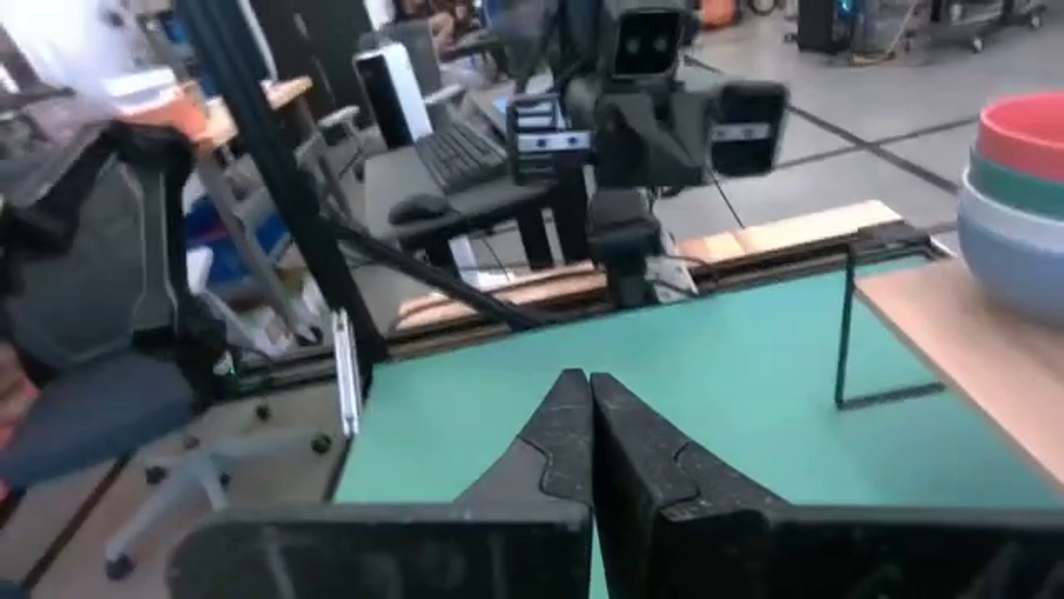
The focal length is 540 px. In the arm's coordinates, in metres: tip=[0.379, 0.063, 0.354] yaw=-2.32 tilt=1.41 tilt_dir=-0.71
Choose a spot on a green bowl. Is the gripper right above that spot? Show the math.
Green bowl: pixel (1018, 190)
Going straight down, the gripper lands: below the image
Error right in the image: about 0.267 m
Error up in the image: about 0.230 m
Image right, in the arm's axes = (cos(yaw), sin(yaw)) = (cos(-2.32), sin(-2.32)) = (-0.681, -0.732)
Image up, in the arm's axes = (-sin(yaw), cos(yaw)) = (0.732, -0.681)
Move = error right * image right + error up * image up = 0.267 * (-0.681, -0.732) + 0.230 * (0.732, -0.681) = (-0.013, -0.352) m
New position = tip + move = (0.379, 0.063) + (-0.013, -0.352) = (0.366, -0.289) m
Length of the move = sqrt((-0.013)^2 + (-0.352)^2) = 0.352 m
Lined up (within 0.02 m)? 0.352 >= 0.02, so no
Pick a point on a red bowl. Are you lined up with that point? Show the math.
Red bowl: pixel (1036, 155)
Going straight down, the gripper lands: below the image
Error right in the image: about 0.270 m
Error up in the image: about 0.227 m
Image right, in the arm's axes = (cos(yaw), sin(yaw)) = (cos(-2.32), sin(-2.32)) = (-0.681, -0.732)
Image up, in the arm's axes = (-sin(yaw), cos(yaw)) = (0.732, -0.681)
Move = error right * image right + error up * image up = 0.270 * (-0.681, -0.732) + 0.227 * (0.732, -0.681) = (-0.018, -0.352) m
New position = tip + move = (0.379, 0.063) + (-0.018, -0.352) = (0.361, -0.289) m
Length of the move = sqrt((-0.018)^2 + (-0.352)^2) = 0.352 m
Lined up (within 0.02 m)? 0.352 >= 0.02, so no
